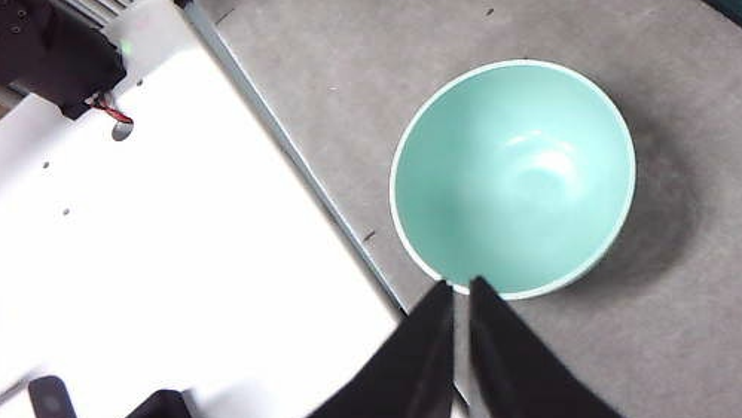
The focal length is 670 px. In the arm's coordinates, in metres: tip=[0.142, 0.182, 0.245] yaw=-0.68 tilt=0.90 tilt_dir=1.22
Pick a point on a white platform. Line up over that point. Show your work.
White platform: at (150, 277)
Going straight down, the gripper lands at: (635, 410)
Error right in the image ≈ -0.295 m
Error up in the image ≈ 0.085 m
Image right, in the arm's axes = (cos(yaw), sin(yaw)) = (cos(-0.68), sin(-0.68)) = (0.778, -0.629)
Image up, in the arm's axes = (-sin(yaw), cos(yaw)) = (0.629, 0.778)
Move = error right × image right + error up × image up = -0.295 × (0.778, -0.629) + 0.085 × (0.629, 0.778) = (-0.176, 0.252) m
Target = tip + move = (0.142, 0.182) + (-0.176, 0.252) = (-0.034, 0.434) m
Distance to move = √((-0.176)² + 0.252²) = 0.307 m
Lined up already (within 0.02 m)? 0.307 ≥ 0.02, so no
